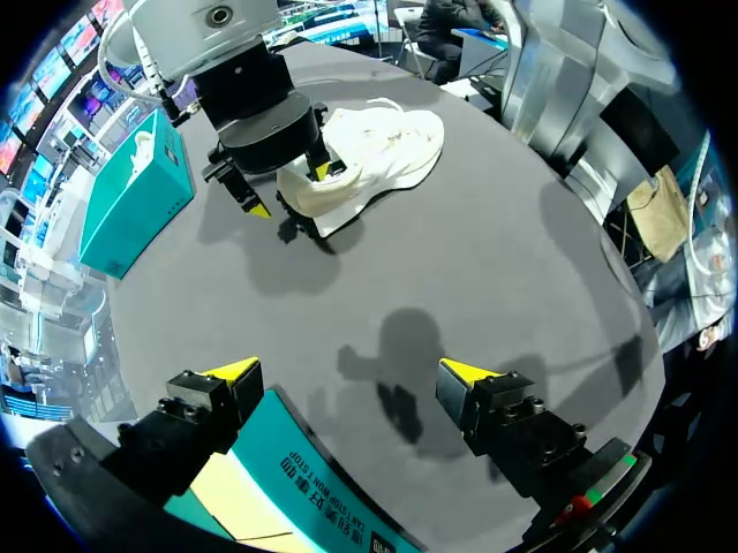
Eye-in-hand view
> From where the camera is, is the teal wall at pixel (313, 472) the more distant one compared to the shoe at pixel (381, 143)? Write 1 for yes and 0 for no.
0
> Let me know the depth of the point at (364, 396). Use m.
roughly 0.271 m
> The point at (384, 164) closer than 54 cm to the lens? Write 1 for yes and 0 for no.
1
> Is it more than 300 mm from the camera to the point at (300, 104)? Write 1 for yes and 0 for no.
0
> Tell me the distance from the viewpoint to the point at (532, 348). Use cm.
roughly 26.0 cm
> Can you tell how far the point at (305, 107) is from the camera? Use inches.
roughly 5.1 in
